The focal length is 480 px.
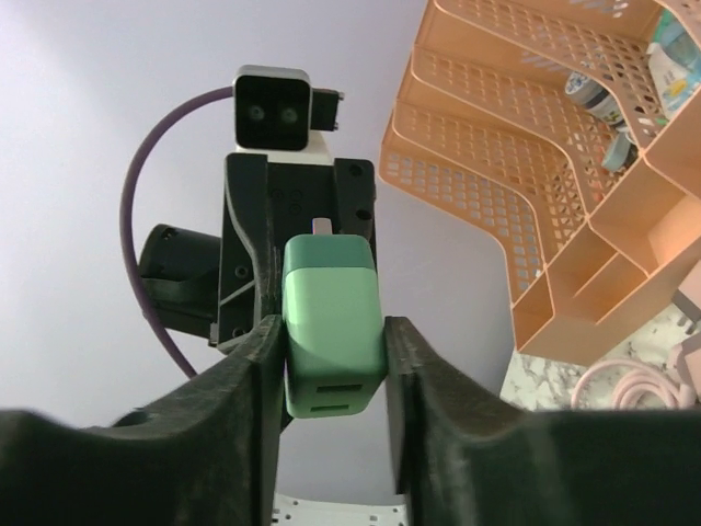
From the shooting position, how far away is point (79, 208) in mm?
722

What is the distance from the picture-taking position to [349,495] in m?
0.815

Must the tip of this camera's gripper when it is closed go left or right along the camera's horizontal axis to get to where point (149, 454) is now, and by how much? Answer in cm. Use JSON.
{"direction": "left", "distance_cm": 1.6}

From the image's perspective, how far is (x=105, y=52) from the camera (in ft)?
2.262

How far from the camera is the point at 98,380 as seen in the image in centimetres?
76.4

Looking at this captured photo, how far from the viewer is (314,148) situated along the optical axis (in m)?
0.280

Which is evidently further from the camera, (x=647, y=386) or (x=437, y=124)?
(x=437, y=124)

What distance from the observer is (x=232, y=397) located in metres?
0.084

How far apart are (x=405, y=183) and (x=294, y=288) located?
570 mm

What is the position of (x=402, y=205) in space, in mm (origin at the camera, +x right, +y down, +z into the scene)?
(81, -89, 739)

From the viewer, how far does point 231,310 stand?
0.726 feet

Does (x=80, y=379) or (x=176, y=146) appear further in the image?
(x=80, y=379)

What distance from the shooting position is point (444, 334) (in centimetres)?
77.5

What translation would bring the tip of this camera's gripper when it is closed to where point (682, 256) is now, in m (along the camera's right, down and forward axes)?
(0.284, -0.024, 0.242)

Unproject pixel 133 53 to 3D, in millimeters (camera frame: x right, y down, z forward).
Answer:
(-315, -304, 691)

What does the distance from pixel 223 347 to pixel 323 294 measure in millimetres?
105

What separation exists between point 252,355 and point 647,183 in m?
0.427

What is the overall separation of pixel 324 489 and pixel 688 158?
716 mm

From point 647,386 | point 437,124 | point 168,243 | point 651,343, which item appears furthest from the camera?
point 437,124

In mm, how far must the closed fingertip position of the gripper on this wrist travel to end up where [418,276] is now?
619

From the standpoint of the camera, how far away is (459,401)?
0.080 metres

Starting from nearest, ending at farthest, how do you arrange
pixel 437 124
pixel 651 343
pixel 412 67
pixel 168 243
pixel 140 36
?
pixel 168 243 → pixel 651 343 → pixel 412 67 → pixel 437 124 → pixel 140 36

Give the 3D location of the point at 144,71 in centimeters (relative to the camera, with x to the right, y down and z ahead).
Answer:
(-30.0, -27.8, 69.5)

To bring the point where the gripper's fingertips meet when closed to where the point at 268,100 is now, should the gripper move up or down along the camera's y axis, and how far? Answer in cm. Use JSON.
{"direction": "up", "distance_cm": 10.9}

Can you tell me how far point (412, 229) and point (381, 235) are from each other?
4.9 centimetres

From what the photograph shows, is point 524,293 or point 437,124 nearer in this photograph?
point 524,293

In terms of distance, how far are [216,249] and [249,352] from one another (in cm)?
22.1
